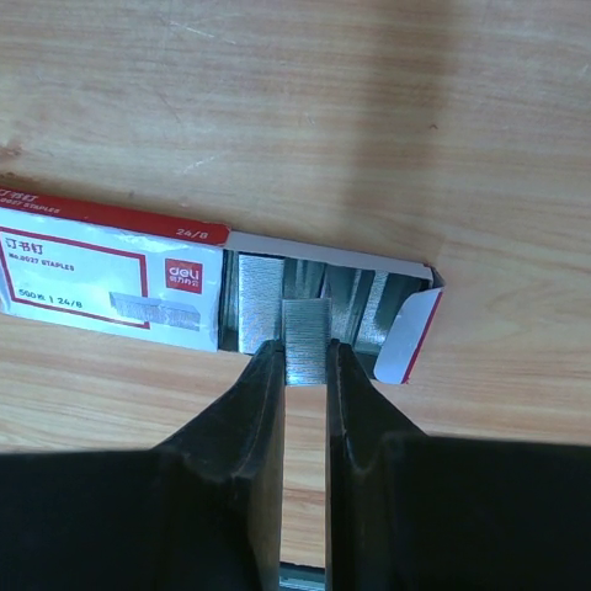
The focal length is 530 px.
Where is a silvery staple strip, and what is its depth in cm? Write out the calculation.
Position in the image: (305, 313)
Edges: (305, 299), (305, 384)
Span in pixels = 384 − 299 = 85 px
Physical span ≈ 2.2 cm
Distance from the camera = focal length × physical span ÷ span in pixels = 530 × 2.2 ÷ 85 = 13.7 cm
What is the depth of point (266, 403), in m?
0.10
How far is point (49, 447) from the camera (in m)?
0.22
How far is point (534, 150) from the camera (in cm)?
12.0
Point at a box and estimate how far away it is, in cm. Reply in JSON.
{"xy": [102, 267], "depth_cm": 14.2}
